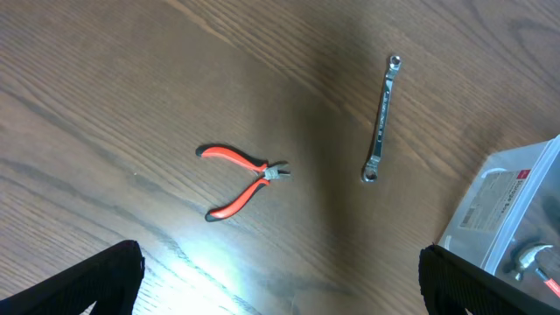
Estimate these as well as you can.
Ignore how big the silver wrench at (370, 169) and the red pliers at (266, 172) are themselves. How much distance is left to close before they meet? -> 9 centimetres.
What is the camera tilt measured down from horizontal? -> 81°.
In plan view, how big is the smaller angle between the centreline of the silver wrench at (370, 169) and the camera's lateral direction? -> 75°.
